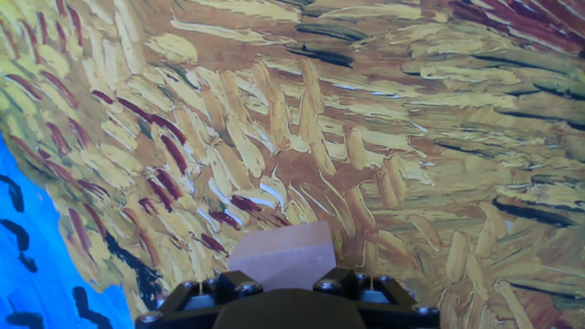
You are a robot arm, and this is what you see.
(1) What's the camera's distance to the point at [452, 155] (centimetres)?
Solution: 31.7 cm
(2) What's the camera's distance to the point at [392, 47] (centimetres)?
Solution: 31.4 cm
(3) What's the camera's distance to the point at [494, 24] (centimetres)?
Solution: 31.2 cm
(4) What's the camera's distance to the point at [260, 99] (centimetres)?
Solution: 31.8 cm
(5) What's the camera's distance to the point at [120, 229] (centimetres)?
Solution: 32.5 cm
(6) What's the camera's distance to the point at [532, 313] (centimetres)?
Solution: 32.0 cm
